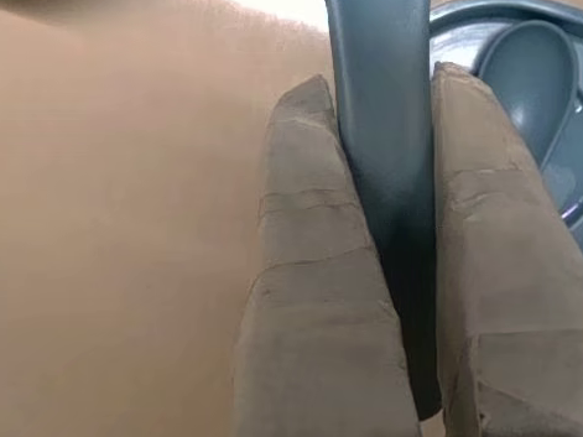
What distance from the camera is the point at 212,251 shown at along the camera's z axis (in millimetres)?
364

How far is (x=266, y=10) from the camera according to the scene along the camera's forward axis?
13.46 inches

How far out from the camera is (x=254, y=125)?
0.351 meters

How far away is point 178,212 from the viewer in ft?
1.188

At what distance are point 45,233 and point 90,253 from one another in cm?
2.3

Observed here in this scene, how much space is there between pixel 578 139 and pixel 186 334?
19.3 centimetres

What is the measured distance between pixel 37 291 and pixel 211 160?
102mm

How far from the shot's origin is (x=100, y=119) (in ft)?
1.175

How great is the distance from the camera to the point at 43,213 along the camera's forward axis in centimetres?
36.9

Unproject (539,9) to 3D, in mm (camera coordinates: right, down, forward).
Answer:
(97, -82, 300)

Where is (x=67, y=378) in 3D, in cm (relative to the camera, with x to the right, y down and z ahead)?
(-10.3, 7.3, 38.4)

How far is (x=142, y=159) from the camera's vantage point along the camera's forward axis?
359 mm

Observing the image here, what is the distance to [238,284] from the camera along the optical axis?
36.5cm

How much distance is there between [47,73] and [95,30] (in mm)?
29

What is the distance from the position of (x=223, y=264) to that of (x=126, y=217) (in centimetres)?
4.8

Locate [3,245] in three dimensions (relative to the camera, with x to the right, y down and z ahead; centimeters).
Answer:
(-13.1, 1.2, 37.4)

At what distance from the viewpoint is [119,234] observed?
1.204 ft
